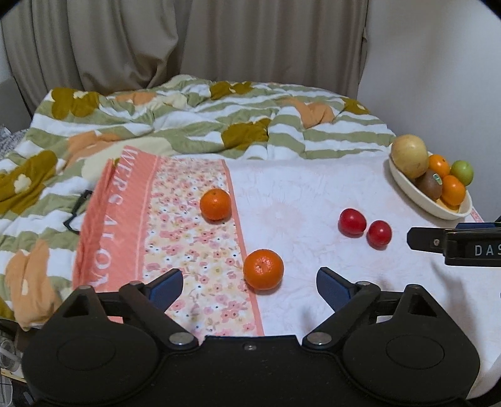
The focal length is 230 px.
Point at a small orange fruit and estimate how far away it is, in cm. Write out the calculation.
Location: (263, 266)
Edges: (263, 249), (263, 290)
Apparent span = 290 - 249 = 41 px
True span ≈ 3.7 cm
Depth = focal length * true span / apparent span = 230 * 3.7 / 41 = 20.8 cm
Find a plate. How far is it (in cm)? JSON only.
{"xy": [439, 211], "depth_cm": 26.7}
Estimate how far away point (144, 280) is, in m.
0.209
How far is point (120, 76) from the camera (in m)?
0.924
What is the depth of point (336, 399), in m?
0.038
